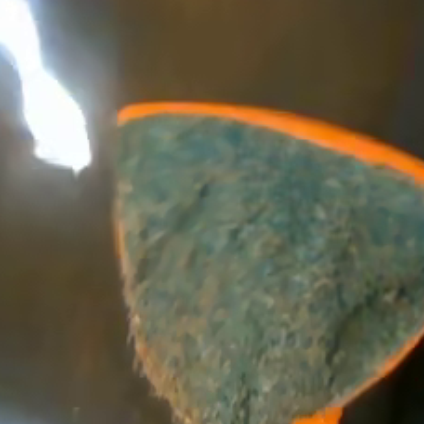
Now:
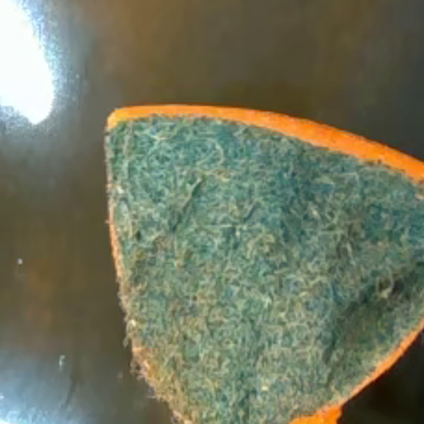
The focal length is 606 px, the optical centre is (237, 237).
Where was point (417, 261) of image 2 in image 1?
moved
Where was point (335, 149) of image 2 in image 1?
moved
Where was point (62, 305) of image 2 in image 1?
[92, 360]
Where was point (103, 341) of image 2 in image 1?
[121, 389]
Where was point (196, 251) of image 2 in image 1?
moved
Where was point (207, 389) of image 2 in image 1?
moved
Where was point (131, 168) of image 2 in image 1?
moved
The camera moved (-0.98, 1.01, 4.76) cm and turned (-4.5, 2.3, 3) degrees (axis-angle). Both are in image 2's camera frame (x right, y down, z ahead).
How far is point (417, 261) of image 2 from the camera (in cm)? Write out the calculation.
Match in image 1: it moved, so can't triangulate
Depth by eye ≈ 8.3 cm
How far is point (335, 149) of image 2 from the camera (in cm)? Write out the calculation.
Match in image 1: it moved, so can't triangulate
Depth by eye ≈ 8.3 cm
